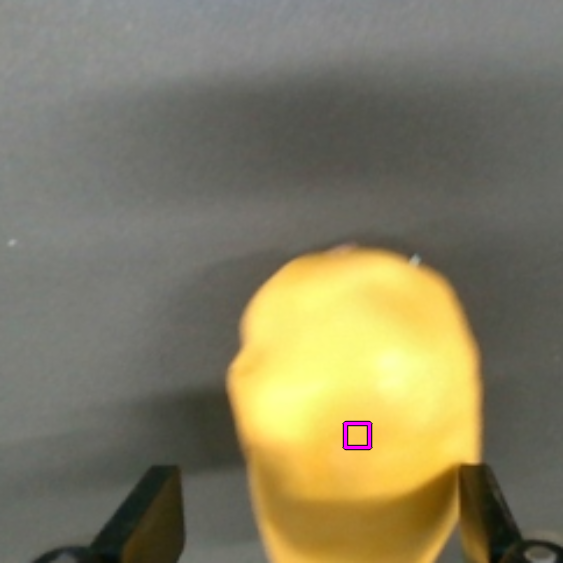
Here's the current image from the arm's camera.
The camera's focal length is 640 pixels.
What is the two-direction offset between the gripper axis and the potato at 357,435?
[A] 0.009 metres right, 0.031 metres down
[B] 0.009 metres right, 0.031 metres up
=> B
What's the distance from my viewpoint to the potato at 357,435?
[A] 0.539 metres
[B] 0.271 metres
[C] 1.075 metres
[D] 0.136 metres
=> D
